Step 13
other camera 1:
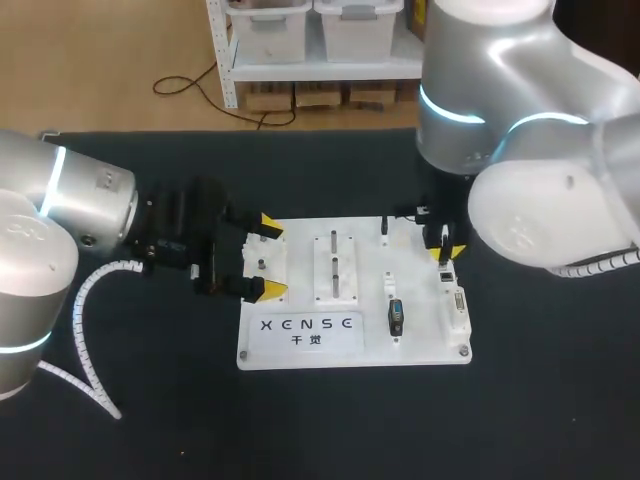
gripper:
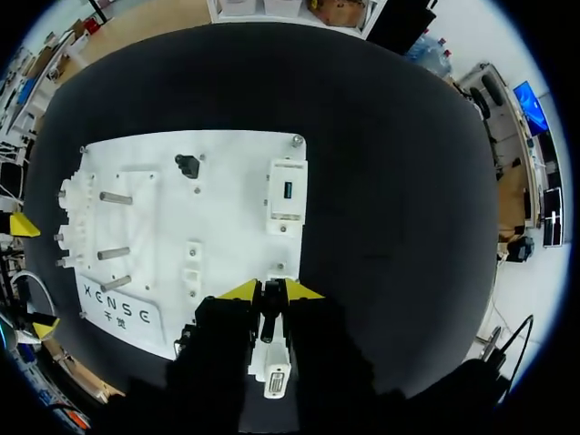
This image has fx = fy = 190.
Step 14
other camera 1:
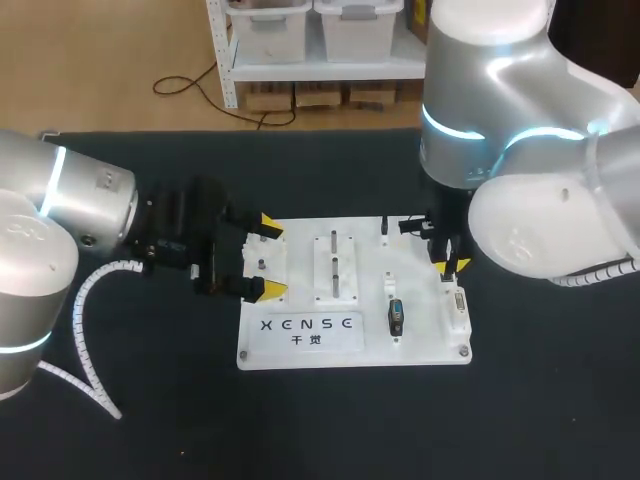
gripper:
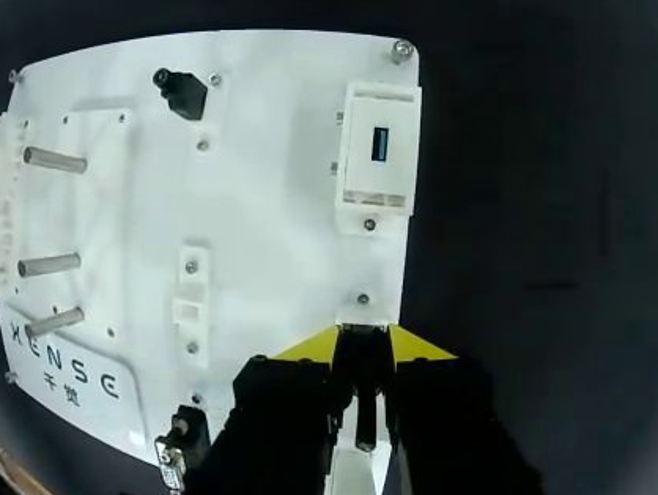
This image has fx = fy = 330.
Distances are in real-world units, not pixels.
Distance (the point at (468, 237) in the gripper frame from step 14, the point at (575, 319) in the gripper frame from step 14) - 0.080 metres
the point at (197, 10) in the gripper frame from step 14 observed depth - 0.138 metres
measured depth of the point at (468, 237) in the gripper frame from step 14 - 0.140 metres
